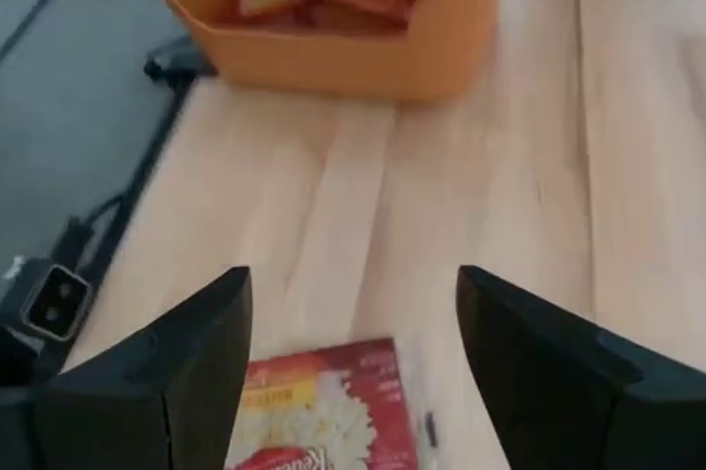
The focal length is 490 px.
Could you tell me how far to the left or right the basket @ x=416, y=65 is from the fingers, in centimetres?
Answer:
6.2 cm to the right
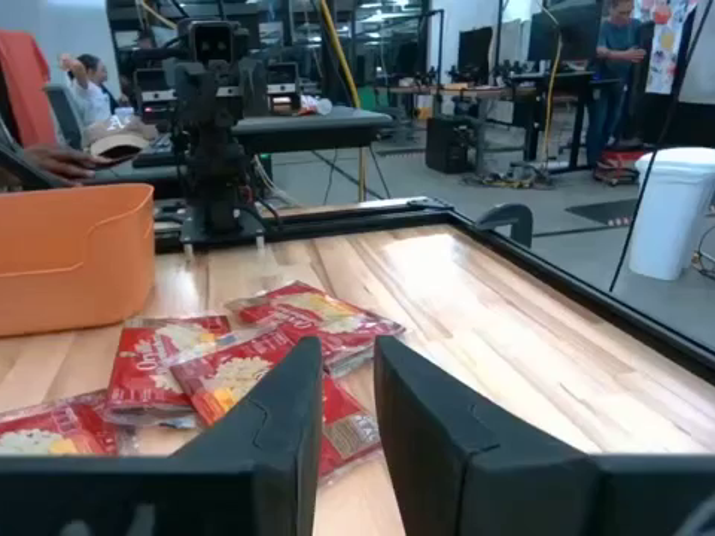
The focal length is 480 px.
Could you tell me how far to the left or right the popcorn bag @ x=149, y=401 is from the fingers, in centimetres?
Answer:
12.9 cm to the left
